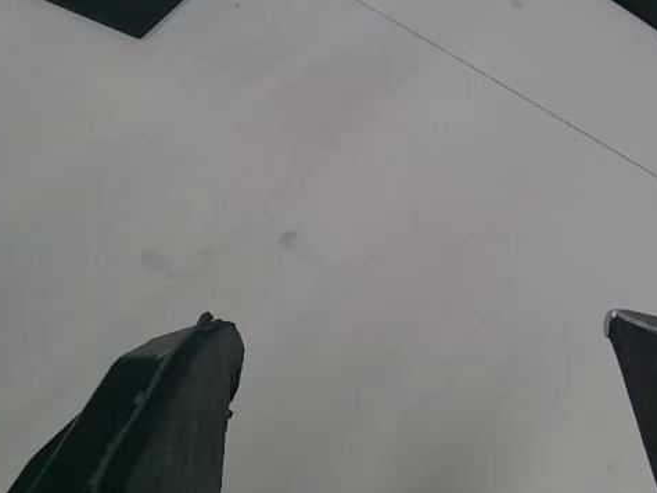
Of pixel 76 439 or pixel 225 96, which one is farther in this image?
pixel 225 96

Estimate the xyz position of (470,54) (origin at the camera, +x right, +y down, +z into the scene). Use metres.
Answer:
(0.077, -0.104, 0.296)

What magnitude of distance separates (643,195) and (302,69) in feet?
0.58

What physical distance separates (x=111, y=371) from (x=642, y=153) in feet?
0.89

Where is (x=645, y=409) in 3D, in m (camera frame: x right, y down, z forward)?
(0.051, 0.026, 0.084)

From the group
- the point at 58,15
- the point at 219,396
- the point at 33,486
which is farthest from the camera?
the point at 58,15

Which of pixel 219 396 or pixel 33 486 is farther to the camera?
pixel 219 396

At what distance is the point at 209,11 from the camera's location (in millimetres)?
304

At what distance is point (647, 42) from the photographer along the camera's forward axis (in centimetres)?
31.5

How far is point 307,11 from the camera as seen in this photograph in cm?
30.9

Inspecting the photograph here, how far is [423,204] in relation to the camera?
23.4 cm

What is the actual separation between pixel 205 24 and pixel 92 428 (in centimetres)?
27.5

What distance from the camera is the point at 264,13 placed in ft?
1.00

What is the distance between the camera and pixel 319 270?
0.21 meters

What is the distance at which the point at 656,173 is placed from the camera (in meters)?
0.26

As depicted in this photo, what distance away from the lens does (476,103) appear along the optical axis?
0.27 meters

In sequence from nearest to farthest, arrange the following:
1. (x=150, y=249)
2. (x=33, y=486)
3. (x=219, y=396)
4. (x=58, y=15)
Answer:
(x=33, y=486) → (x=219, y=396) → (x=150, y=249) → (x=58, y=15)

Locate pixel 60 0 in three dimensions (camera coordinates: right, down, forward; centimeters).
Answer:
(-14.0, -12.9, 30.0)

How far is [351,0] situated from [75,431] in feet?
1.00

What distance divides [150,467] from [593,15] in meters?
0.36

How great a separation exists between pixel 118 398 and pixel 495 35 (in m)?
0.30

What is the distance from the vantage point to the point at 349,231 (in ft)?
0.73
